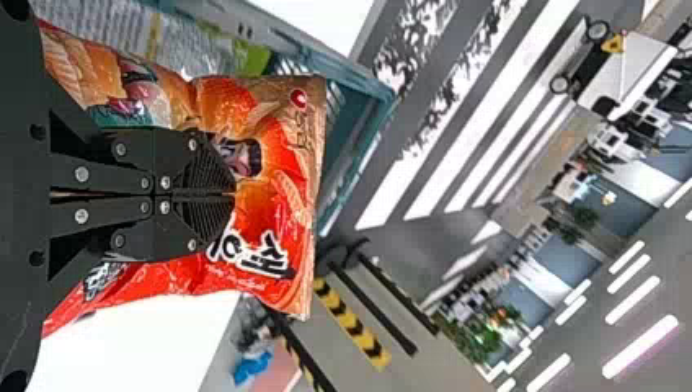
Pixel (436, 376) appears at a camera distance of 248cm.
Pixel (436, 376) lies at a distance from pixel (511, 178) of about 370cm.
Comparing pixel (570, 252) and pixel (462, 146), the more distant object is pixel (570, 252).
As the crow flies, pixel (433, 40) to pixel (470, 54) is 47cm.
